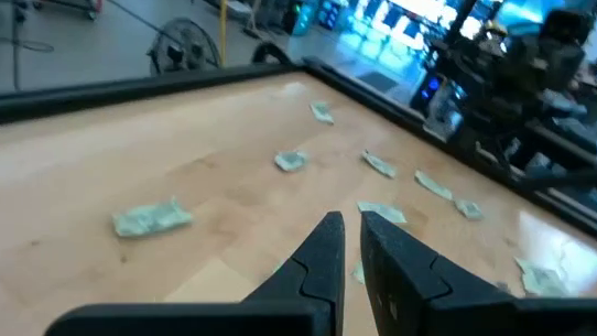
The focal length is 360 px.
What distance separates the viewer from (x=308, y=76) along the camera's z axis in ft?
2.472

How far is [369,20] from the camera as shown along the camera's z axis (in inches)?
196.01

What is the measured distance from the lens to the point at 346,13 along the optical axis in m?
5.063

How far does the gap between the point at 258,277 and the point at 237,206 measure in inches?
3.08

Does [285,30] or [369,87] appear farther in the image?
[285,30]

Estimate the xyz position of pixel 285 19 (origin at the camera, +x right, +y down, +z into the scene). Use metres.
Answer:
(-0.180, -2.179, 5.183)

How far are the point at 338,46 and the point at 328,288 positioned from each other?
5.599m

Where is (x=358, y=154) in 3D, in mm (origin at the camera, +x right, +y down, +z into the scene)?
(89, -20, 525)

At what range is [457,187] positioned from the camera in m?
0.566

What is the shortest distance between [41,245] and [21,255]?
1.1cm

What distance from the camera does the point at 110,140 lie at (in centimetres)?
33.9

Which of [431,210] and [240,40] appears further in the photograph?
[240,40]

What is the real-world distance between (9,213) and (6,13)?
292.7 centimetres

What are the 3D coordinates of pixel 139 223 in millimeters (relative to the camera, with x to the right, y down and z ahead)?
(-118, 41, 272)

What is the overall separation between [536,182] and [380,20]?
483.7 centimetres

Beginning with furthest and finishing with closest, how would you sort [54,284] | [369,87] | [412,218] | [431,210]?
[369,87], [431,210], [412,218], [54,284]

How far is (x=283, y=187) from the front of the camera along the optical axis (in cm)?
38.2

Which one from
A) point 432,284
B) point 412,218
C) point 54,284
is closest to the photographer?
point 432,284

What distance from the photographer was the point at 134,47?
107.29 inches

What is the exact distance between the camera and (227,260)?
10.79 inches

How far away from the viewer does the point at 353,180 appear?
0.454 meters

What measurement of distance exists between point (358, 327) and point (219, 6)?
5.218 metres

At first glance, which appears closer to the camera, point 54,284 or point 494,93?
point 54,284
